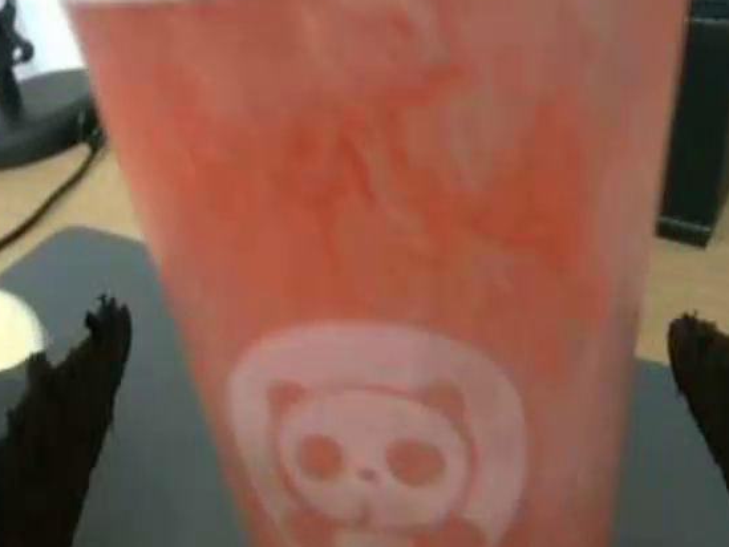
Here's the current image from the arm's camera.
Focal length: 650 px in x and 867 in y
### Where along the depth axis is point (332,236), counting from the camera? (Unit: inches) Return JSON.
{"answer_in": 2.4}

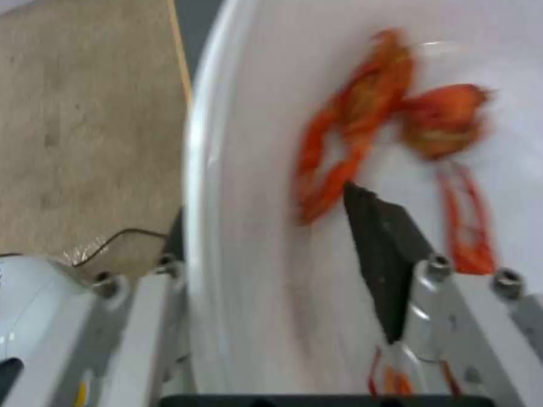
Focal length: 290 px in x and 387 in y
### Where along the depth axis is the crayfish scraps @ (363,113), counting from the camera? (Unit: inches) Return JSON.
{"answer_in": 6.5}

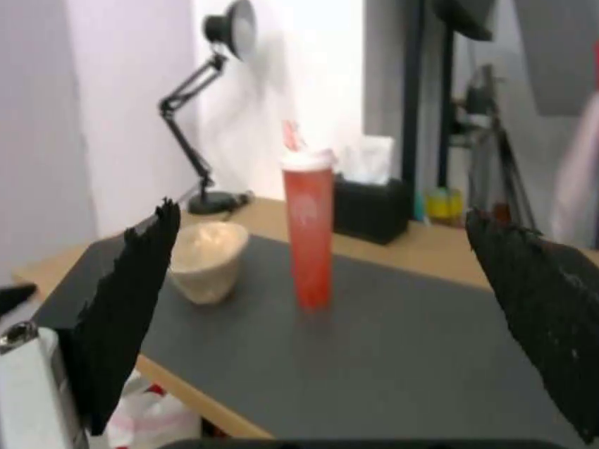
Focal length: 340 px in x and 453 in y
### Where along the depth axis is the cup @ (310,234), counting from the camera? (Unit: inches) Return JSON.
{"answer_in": 20.3}

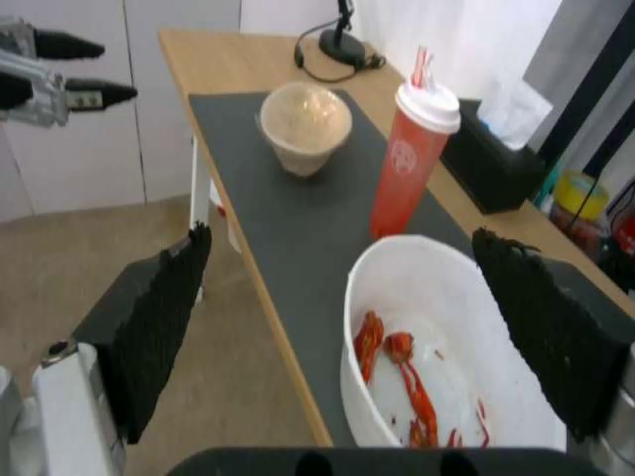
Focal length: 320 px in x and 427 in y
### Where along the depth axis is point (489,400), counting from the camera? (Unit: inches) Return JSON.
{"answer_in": 15.4}

